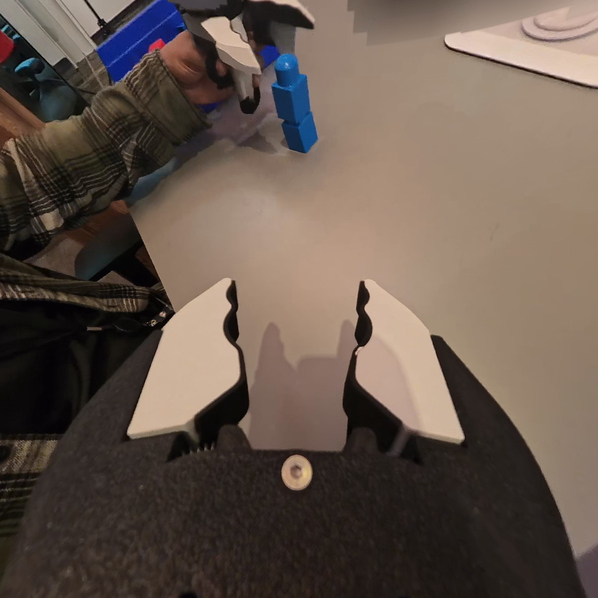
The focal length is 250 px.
Quick one: depth of the surface at (177, 222) in cm? Use a full sentence.

The surface at (177, 222) lies at roughly 38.0 cm from the camera.

Which one's further back, the surface at (82, 420) or the surface at (147, 134)? Use a full sentence.

Between the surface at (82, 420) and the surface at (147, 134), the more distant from the lens is the surface at (147, 134).

Distance of the surface at (223, 415) from the lens in cm? Tell me briefly.

The surface at (223, 415) is at a depth of 6.8 cm.

More than 48 cm between the camera and the surface at (446, 113)? (yes/no)

no

what is distance of the surface at (11, 167) to the camera
I need it in cm. Use a full sentence.

The distance from the camera to the surface at (11, 167) is 32.6 cm.

Tell me how far into the scene the surface at (90, 412) sits, measured from the camera. I need it in cm. Tell me briefly.

The depth of the surface at (90, 412) is 6.3 cm.

